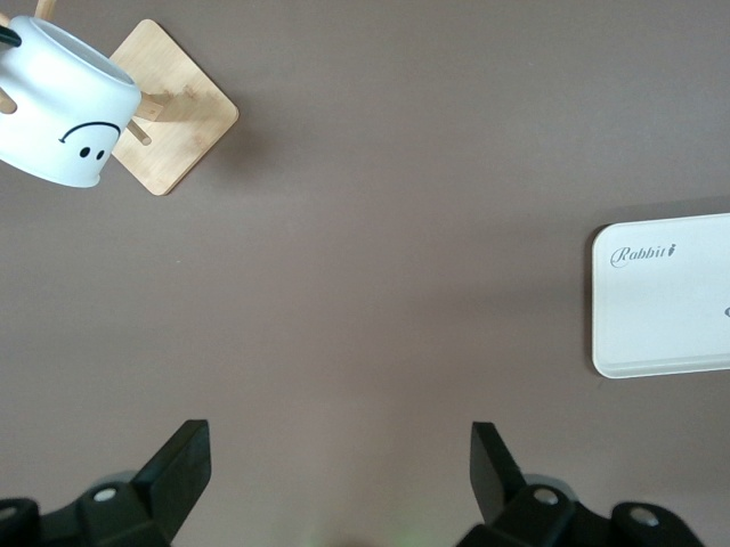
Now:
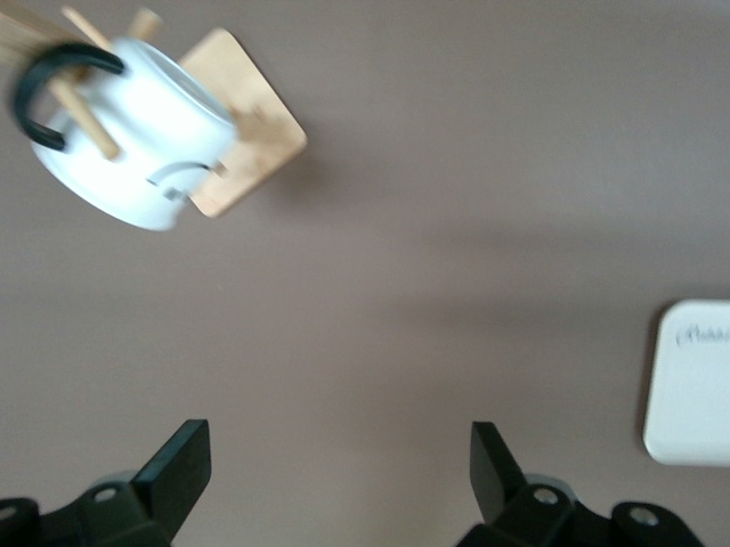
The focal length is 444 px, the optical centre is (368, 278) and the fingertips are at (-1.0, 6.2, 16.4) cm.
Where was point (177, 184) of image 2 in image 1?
[89, 144]
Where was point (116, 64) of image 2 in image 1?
[15, 37]
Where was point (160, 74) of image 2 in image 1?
[53, 43]
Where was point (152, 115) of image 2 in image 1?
[52, 81]
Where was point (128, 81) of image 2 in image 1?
[25, 51]
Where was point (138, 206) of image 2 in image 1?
[54, 163]
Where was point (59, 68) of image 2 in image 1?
out of view
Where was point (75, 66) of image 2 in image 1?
out of view
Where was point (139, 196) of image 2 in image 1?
[54, 155]
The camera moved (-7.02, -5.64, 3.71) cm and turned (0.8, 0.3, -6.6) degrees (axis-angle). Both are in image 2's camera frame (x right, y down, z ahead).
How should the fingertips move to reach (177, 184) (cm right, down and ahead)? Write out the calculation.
Match in image 1: (89, 144)
Lens distortion: small
Corrected for the turn = (89, 144) rotated by (-0.8, -0.3, 6.6) degrees = (104, 119)
Shift in x = 104 − 177 = -73 px
Pixels from centre = 104 − 368 = -264 px
Depth = (focal length × move right − pixels from centre × move ahead) / shift = (444 × (-7.02) − (-264) × 3.71) / (-73) = (-3116.88 − (-979.44)) / (-73) = -2137.44 / (-73) = 29.3 cm
Right of the camera = (x − centre x) × depth / focal length = (177 − 368) × 29.3 / 444 = -12.6 cm
Down from the camera = (y − centre y) × depth / focal length = (184 − 278) × 29.3 / 444 = -6.2 cm
Offset = (right, down, depth) − fingertips = (-12.6, -6.2, 29.3) − (-1.0, 6.2, 16.4) = (-11.6, -12.4, 12.9) cm
Is that point where the fingertips would close? no
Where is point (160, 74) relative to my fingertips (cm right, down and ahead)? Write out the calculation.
Match in image 1: (53, 43)
Lens distortion: small
Corrected for the turn = (53, 43) rotated by (-0.8, -0.3, 6.6) degrees = (81, 16)
Shift in x = 81 − 160 = -79 px
Pixels from centre = 81 − 368 = -287 px
Depth = (focal length × move right − pixels from centre × move ahead) / shift = (444 × (-7.02) − (-287) × 3.71) / (-79) = (-3116.88 − (-1064.77)) / (-79) = -2052.11 / (-79) = 26.0 cm
Right of the camera ≈ -12.4 cm
Down from the camera ≈ -12.1 cm
Offset = (right, down, depth) − fingertips = (-12.4, -12.1, 26.0) − (-1.0, 6.2, 16.4) = (-11.4, -18.3, 9.6) cm
Is that point where the fingertips would close? no
